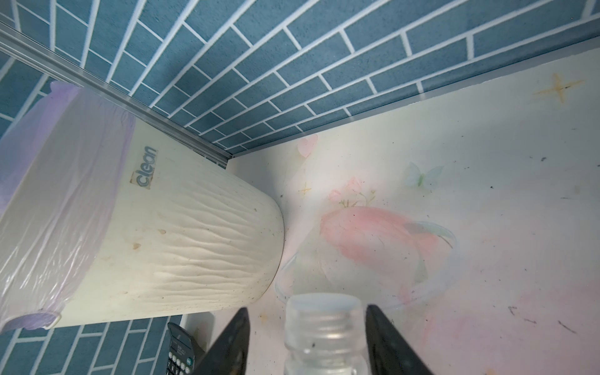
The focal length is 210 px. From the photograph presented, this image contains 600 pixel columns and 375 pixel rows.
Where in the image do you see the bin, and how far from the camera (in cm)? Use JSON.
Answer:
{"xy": [181, 247], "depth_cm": 24.8}

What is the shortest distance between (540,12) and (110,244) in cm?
48.1

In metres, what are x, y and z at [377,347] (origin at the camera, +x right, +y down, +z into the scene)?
(0.026, 0.051, 0.076)

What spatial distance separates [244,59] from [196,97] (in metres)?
0.176

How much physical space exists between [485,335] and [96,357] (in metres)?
0.690

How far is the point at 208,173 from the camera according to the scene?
30.1 centimetres

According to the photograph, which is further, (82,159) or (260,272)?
(260,272)

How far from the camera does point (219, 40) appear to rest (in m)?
0.316

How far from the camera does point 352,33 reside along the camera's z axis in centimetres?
27.2

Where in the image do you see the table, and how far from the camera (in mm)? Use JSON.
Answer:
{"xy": [487, 194], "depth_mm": 229}

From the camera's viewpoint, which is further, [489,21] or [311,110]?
[311,110]

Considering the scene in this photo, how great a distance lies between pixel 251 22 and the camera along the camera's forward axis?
28.3 centimetres

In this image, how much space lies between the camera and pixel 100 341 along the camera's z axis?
0.452 m

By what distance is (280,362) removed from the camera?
1.034 feet

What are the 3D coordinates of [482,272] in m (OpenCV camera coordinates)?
(0.177, 0.071, 0.211)

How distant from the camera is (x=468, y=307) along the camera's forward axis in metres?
0.209

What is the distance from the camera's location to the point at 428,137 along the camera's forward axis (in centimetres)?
28.9

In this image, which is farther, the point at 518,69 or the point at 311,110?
the point at 311,110

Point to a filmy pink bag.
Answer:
(48, 194)
